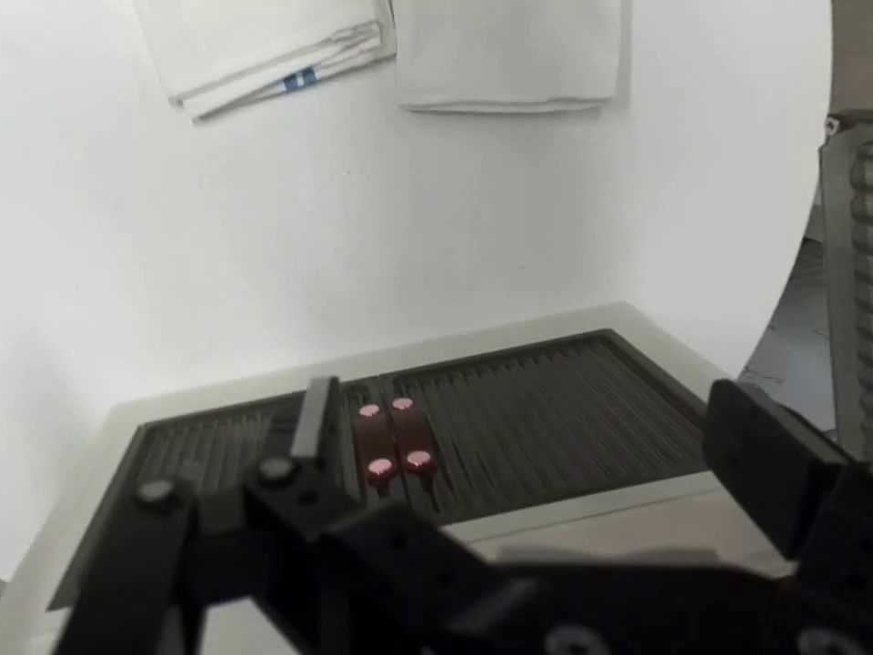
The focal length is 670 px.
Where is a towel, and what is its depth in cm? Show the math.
Position in the image: (496, 55)
Edge pixels: (397, 56), (619, 56)
Size in the image = 619 − 397 = 222 px
Real size ≈ 16.3 cm
Depth = focal length × real size / size in the image = 670 × 16.3 / 222 = 49.2 cm
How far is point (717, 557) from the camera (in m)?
0.301
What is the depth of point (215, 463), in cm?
46.3
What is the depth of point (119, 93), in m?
0.489
